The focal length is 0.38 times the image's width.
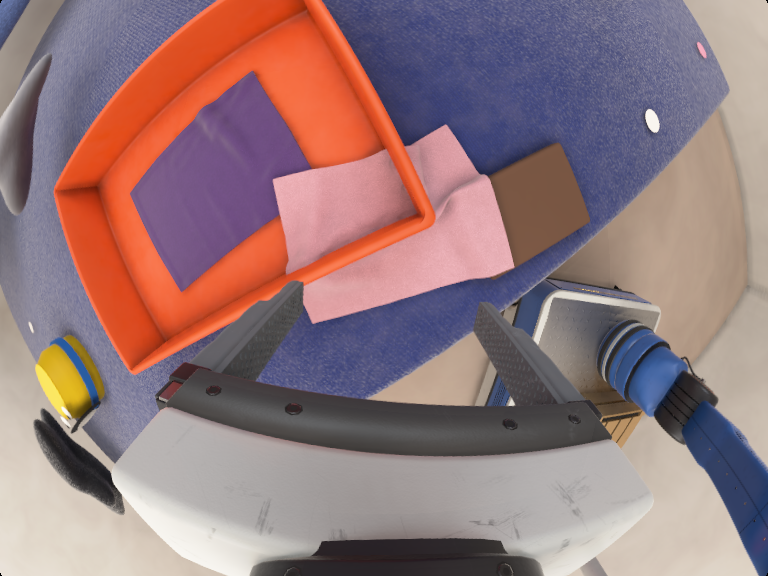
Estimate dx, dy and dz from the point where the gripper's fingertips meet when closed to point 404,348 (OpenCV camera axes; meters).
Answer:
(0.032, 0.096, 0.305)

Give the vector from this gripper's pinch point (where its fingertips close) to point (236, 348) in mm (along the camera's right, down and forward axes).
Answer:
(-67, 11, -100)

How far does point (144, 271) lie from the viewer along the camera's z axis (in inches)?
18.34

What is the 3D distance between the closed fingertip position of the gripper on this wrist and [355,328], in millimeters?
305

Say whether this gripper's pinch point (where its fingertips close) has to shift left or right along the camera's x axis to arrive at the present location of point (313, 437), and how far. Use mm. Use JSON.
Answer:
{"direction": "left", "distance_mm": 21}

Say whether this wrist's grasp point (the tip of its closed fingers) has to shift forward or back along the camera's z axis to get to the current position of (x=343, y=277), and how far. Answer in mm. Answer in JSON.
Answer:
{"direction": "forward", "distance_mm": 241}

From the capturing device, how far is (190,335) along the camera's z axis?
0.36 metres

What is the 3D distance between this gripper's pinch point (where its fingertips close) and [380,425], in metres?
0.14

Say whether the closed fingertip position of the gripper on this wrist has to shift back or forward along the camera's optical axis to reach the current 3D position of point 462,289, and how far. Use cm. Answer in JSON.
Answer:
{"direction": "forward", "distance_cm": 26.8}

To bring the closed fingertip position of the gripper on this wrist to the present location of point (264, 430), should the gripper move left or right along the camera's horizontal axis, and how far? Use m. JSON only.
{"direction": "left", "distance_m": 0.033}

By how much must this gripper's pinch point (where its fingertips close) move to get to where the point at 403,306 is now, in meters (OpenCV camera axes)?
(0.028, 0.018, 0.279)

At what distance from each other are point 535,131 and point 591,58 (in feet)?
0.80

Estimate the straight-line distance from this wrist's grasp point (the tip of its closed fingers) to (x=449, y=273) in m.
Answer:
0.28

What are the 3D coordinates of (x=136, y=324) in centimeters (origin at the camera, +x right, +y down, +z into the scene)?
(-52.1, 7.7, 44.7)

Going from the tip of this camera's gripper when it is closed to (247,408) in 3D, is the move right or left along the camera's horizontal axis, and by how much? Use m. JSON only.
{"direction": "left", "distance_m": 0.040}

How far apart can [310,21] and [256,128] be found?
0.704 ft

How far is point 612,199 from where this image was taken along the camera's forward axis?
1.357 ft

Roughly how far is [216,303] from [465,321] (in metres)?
0.46

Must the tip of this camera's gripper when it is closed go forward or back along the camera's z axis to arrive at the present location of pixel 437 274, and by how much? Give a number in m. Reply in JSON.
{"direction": "forward", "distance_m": 0.257}

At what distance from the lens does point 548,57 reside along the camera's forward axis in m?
0.34
